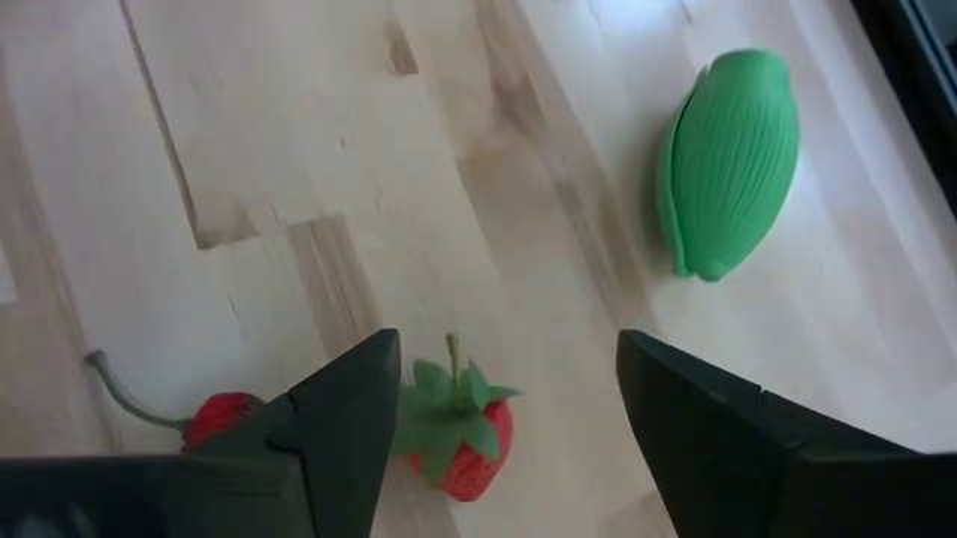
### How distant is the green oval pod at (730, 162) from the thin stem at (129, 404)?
A straight line from the thin stem at (129, 404) to the green oval pod at (730, 162) would be 20.8 cm long.

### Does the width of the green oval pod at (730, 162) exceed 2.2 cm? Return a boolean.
True

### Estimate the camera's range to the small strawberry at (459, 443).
Looking through the camera, the small strawberry at (459, 443) is about 12.3 cm away.

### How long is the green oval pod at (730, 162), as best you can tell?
Physically, the green oval pod at (730, 162) is about 9.2 cm in length.

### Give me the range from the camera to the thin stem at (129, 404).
The distance from the camera to the thin stem at (129, 404) is 13.1 cm.

